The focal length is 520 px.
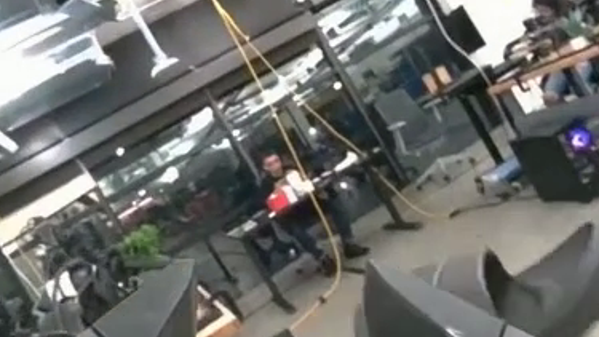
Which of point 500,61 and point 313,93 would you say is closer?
point 500,61

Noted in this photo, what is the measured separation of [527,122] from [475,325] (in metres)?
4.140

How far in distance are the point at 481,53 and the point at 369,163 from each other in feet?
4.622

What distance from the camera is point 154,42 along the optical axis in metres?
4.843

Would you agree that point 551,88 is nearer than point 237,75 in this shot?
Yes

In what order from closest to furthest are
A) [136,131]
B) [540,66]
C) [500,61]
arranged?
1. [540,66]
2. [500,61]
3. [136,131]

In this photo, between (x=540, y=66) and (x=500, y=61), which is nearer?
(x=540, y=66)

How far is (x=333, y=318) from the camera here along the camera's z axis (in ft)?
12.934

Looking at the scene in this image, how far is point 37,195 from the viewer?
4587 millimetres

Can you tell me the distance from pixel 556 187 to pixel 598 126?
0.455m

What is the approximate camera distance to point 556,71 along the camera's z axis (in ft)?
11.597

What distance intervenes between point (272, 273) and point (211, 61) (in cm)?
212.2

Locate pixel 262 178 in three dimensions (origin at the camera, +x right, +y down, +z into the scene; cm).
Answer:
(-36.1, 9.2, 494.9)

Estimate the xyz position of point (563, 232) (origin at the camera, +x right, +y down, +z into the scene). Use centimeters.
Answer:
(155.9, 38.5, 326.7)

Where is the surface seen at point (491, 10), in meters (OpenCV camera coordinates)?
(1.631, -1.357, 4.741)

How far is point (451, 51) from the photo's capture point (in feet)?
15.419

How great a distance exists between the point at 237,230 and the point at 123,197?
43.88 inches

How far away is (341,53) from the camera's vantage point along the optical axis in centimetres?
526.1

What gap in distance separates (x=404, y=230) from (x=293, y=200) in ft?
3.822

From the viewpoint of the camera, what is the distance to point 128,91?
4.824 meters

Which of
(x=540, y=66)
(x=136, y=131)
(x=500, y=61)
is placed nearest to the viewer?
(x=540, y=66)

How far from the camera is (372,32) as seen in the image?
5.336 m

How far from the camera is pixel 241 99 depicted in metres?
5.051
